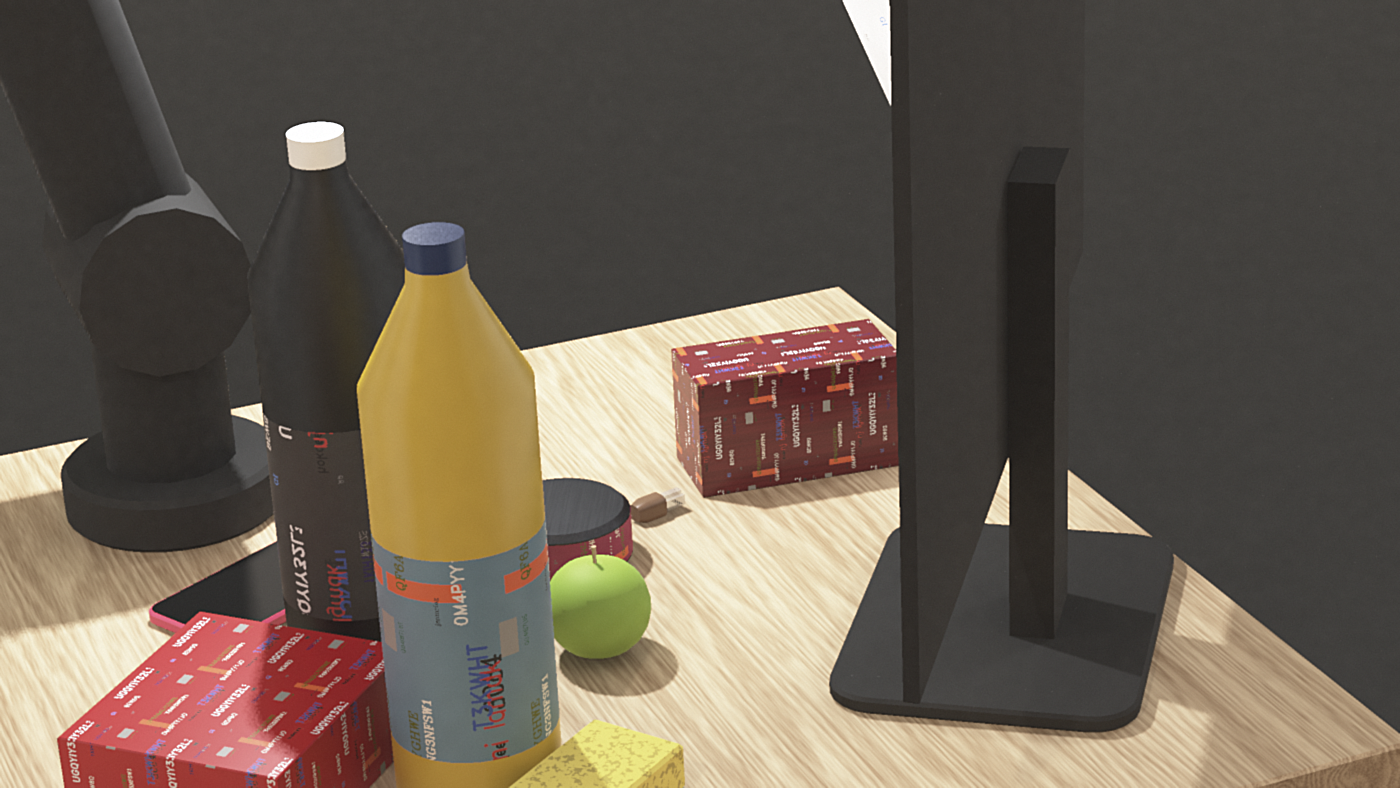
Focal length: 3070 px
**Question:** Which would the camera see as farther away: the plug at column 656, row 505 or the monitor at column 993, row 396?
(A) the monitor
(B) the plug
**Answer:** (B) the plug

**Question:** What's the depth of pixel column 267, row 605 in this frame?
(A) 0.83 m
(B) 1.79 m
**Answer:** (B) 1.79 m

**Question:** Kindly provide the distance between the plug at column 656, row 505 and the bottle at column 313, row 374.
(A) 0.31 m
(B) 0.19 m
**Answer:** (A) 0.31 m

**Question:** Depth estimate for the bottle at column 313, row 374, please.
(A) 7.04 m
(B) 1.64 m
(C) 3.40 m
**Answer:** (B) 1.64 m

